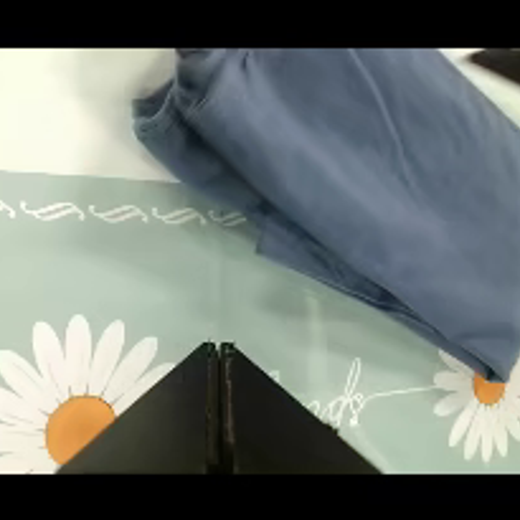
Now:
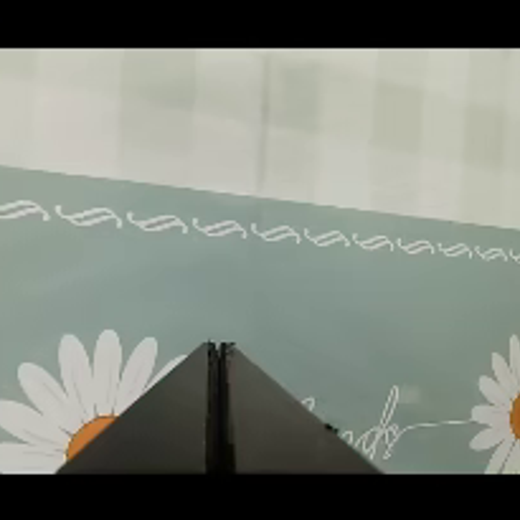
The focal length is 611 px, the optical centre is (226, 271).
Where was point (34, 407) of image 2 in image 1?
[11, 390]
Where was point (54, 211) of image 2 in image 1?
[19, 207]
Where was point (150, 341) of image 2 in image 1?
[118, 323]
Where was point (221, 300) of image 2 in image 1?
[184, 283]
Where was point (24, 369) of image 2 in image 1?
[0, 355]
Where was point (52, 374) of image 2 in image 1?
[26, 359]
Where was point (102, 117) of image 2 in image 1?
[60, 119]
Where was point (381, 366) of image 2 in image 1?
[343, 339]
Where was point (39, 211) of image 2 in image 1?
[5, 208]
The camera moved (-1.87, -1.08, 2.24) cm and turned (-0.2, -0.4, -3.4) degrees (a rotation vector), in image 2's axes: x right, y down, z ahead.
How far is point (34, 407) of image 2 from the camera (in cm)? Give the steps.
Same point in image 1: (11, 390)
Lens distortion: small
Corrected for the turn = (11, 390) rotated by (0.2, 0.4, 3.4) degrees = (9, 375)
Shift in y = 375 - 407 = -32 px
Pixels from centre = 375 - 271 = 104 px
Depth = (focal length * move down - pixels from centre * move ahead) / shift = (611 * (-1.08) - 104 * 2.24) / (-32) = (-659.88 - 232.96) / (-32) = -892.84 / (-32) = 27.9 cm
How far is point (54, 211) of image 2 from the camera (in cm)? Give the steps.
Same point in image 1: (19, 207)
Lens distortion: small
Corrected for the turn = (19, 207) rotated by (0.2, 0.4, 3.4) degrees = (28, 193)
Shift in x = 28 - 54 = -26 px
Pixels from centre = 28 - 226 = -198 px
Depth = (focal length * move right - pixels from centre * move ahead) / shift = (611 * (-1.87) - (-198) * 2.24) / (-26) = (-1142.57 - (-443.52)) / (-26) = -699.05 / (-26) = 26.9 cm
